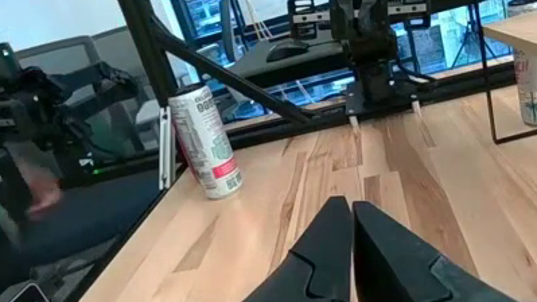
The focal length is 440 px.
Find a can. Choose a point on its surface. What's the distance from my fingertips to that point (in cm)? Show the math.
Where the fingertips would meet: pixel (361, 215), depth ≈ 10.9 cm
Can: pixel (197, 120), depth ≈ 57.3 cm
Ahead = object depth - fingertip depth = 57.3 - 10.9 = 46.4 cm
Right of the fingertips ≈ -17.0 cm
Down from the fingertips ≈ -4.4 cm
Distance = sqrt(ahead^2 + right^2 + down^2) = sqrt(46.4^2 + (-17.0)^2 + (-4.4)^2) = 49.6 cm
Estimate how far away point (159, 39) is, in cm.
74.1
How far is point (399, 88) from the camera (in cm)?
77.7
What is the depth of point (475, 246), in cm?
37.8
